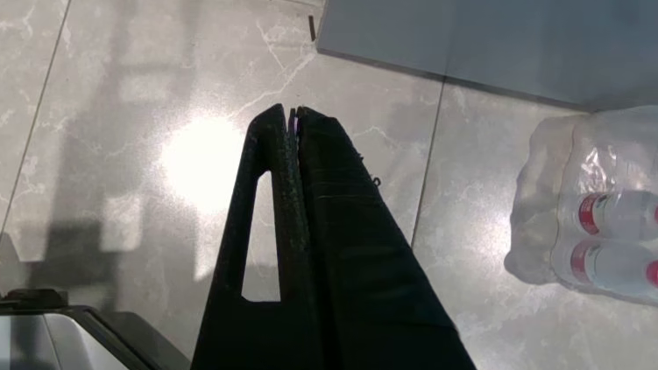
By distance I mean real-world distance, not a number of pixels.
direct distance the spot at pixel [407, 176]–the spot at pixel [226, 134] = 11.0 in
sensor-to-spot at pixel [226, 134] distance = 33.2 in
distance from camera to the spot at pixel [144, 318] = 32.2 in
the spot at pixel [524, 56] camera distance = 28.8 in
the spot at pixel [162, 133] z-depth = 32.8 in
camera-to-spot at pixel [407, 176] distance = 34.1 in
